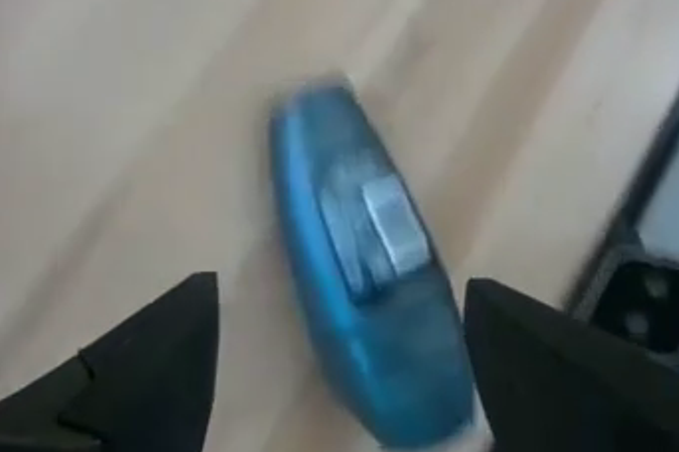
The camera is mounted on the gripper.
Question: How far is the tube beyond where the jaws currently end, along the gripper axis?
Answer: About 59 mm, forward only.

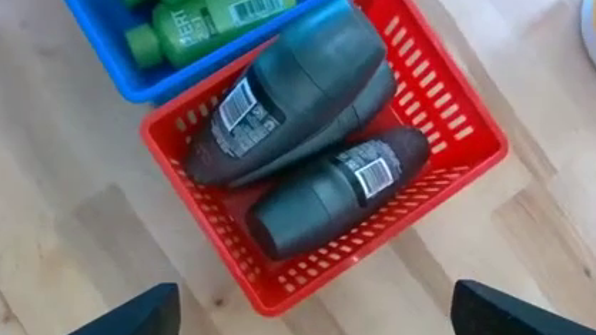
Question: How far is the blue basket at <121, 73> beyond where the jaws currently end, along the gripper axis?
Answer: About 142 mm, forward only.

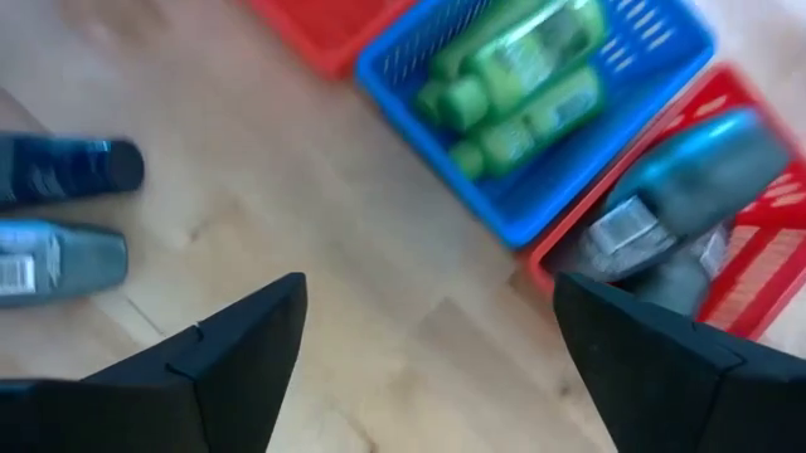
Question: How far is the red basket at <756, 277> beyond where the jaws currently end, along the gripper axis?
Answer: About 104 mm, forward only.

